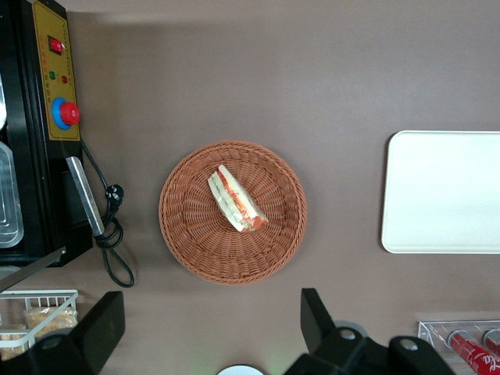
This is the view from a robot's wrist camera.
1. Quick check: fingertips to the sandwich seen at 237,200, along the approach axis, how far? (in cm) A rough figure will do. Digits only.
39
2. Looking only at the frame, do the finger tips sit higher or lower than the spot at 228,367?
higher
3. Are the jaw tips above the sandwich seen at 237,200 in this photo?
nope
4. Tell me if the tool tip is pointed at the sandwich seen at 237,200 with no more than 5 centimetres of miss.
yep
